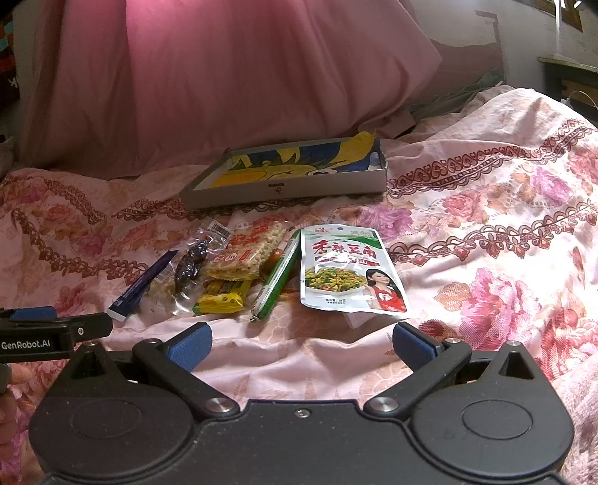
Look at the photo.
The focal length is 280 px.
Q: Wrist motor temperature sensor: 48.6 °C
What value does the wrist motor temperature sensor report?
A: The wrist motor temperature sensor reports 48.6 °C.
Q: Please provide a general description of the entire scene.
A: Several packaged items lie in a cluster on pink floral fabric, with a shallow open box behind them. A pink cloth hangs in the background, and part of a dark piece of furniture is visible at the upper right. The dark jaws of a gripper occupy the lower part of the view.
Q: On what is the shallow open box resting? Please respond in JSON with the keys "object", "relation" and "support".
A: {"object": "shallow open box", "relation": "on", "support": "floral bedding"}
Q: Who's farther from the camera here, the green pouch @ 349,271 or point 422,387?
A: The green pouch @ 349,271.
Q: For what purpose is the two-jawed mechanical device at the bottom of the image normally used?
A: It is normally used to grasp and hold objects.
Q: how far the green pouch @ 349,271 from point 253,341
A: 11.1 cm.
